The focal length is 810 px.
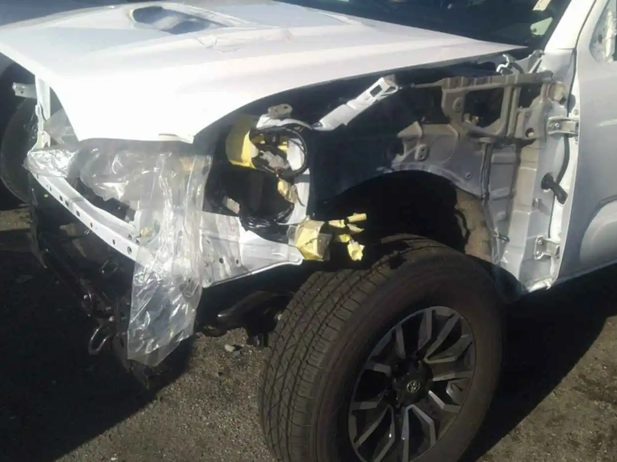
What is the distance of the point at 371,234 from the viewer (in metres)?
2.60

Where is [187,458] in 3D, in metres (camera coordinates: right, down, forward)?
(-0.42, 0.80, 2.91)

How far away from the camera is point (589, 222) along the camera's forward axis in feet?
9.83

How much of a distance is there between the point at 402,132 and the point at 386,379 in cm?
78

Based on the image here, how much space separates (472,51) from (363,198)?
61 cm

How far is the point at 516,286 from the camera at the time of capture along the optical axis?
9.41 ft

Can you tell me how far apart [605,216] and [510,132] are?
2.40 feet

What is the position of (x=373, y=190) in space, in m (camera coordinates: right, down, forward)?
(0.21, -0.13, 2.59)

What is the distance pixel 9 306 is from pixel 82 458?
1217 mm

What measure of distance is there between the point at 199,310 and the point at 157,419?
0.89m

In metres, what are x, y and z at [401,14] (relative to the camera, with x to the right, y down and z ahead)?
(0.39, -0.90, 3.32)

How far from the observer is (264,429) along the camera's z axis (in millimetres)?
2441

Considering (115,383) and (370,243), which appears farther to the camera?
(115,383)

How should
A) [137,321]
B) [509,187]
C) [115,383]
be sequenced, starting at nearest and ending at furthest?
1. [137,321]
2. [509,187]
3. [115,383]

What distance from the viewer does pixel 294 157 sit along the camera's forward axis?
6.96 ft

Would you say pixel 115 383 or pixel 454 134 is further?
pixel 115 383

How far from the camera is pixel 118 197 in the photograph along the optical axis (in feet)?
8.56

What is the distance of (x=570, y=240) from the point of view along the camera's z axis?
2.93m

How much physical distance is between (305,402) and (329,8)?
1.92 meters

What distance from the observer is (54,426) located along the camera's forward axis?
9.94 feet

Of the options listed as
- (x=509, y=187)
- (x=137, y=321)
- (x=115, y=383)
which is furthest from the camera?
(x=115, y=383)

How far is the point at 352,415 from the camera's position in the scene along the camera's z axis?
8.12 ft
